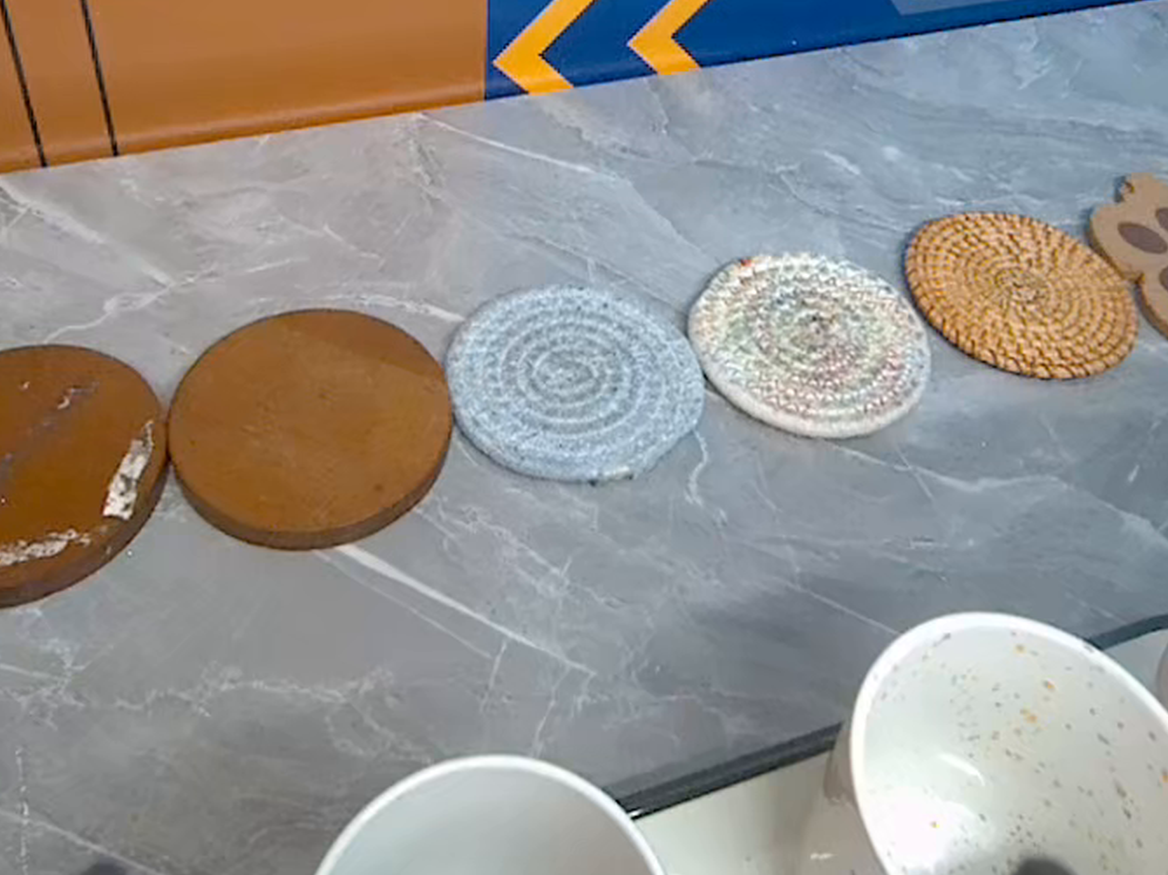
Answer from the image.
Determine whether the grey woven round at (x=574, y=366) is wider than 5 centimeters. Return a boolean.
True
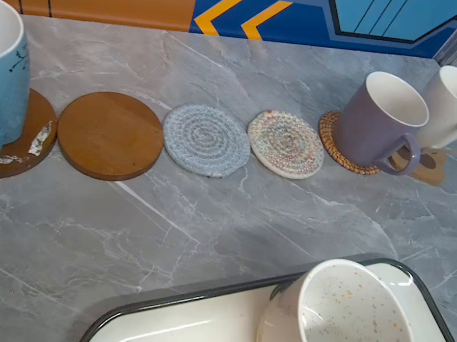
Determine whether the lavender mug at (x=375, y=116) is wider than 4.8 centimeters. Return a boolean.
True
